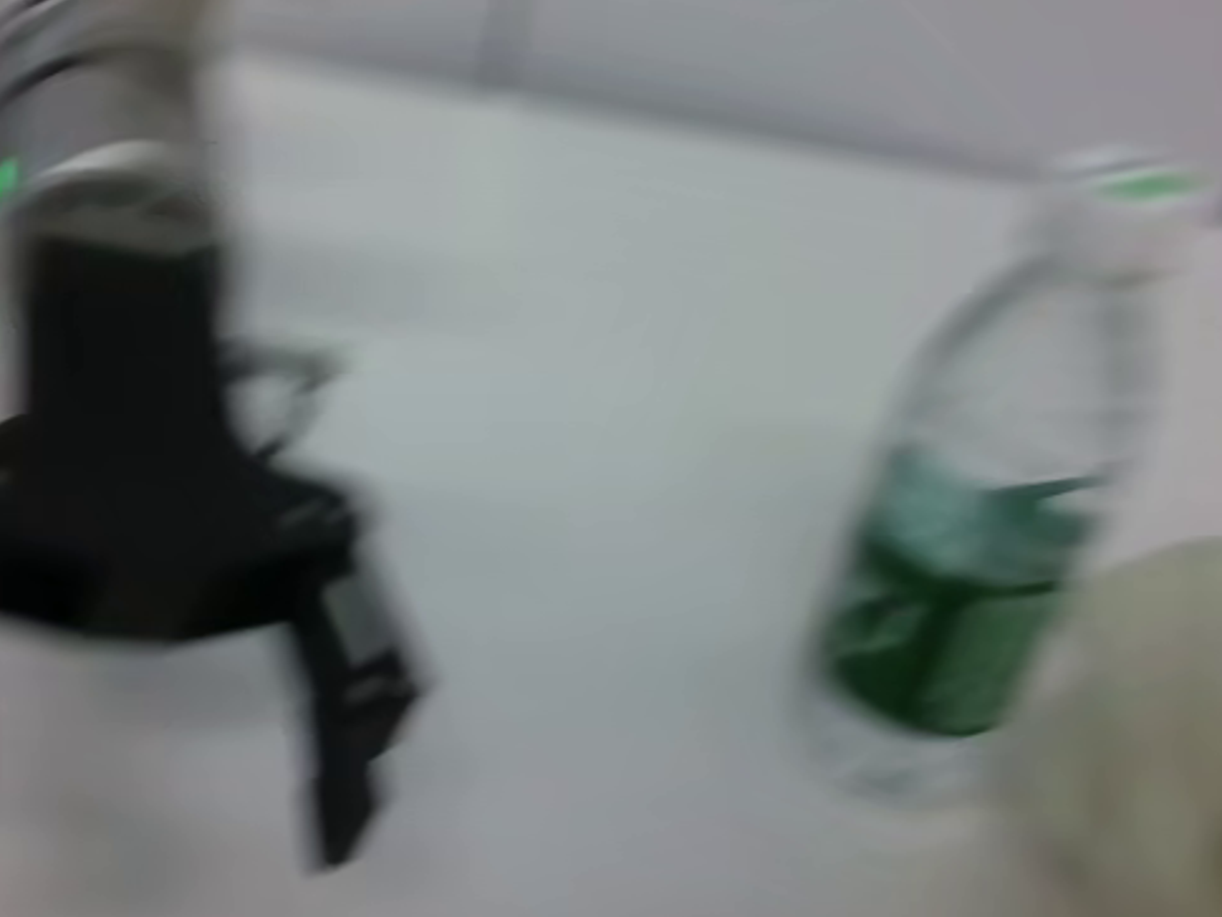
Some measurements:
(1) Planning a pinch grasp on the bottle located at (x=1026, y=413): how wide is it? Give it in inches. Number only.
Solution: 2.1
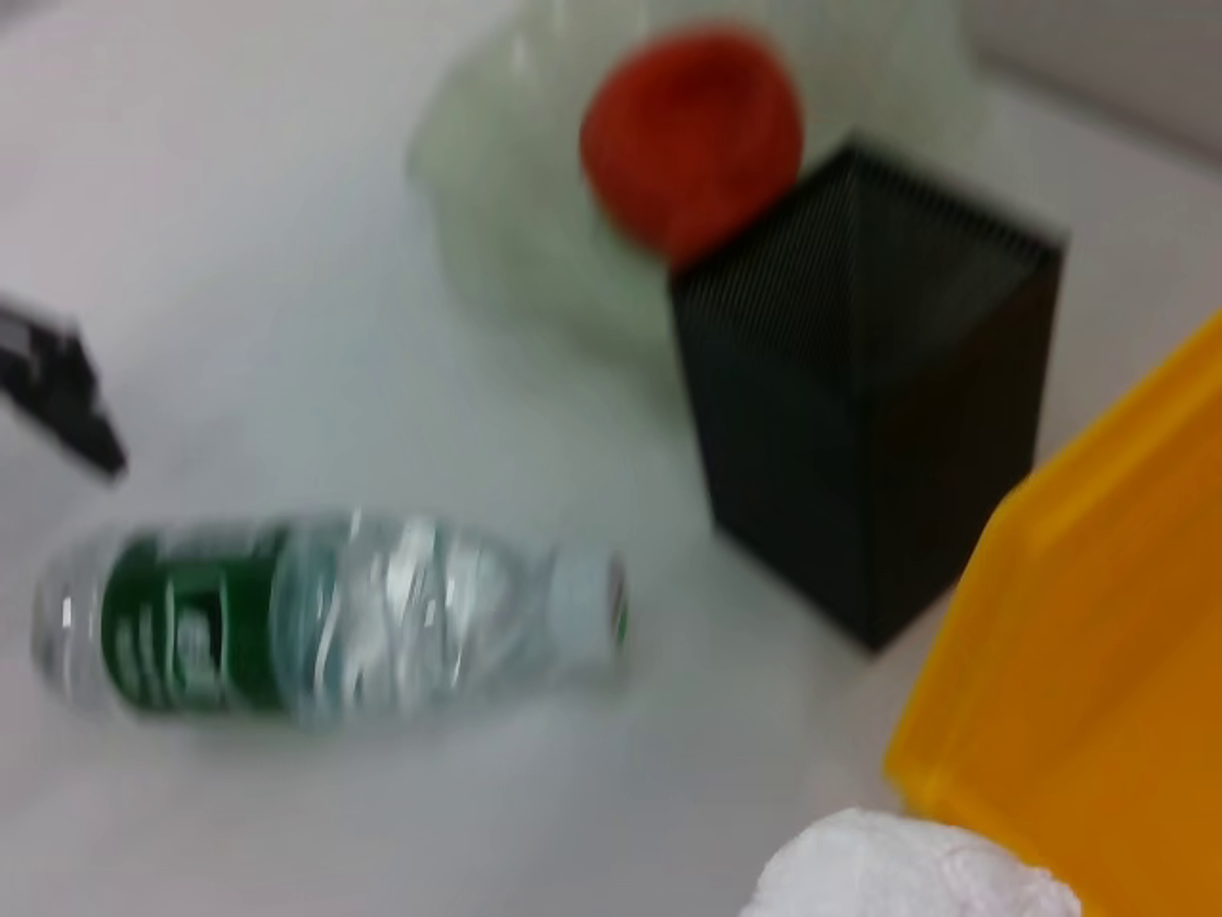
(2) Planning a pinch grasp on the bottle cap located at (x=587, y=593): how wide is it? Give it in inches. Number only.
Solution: 0.9
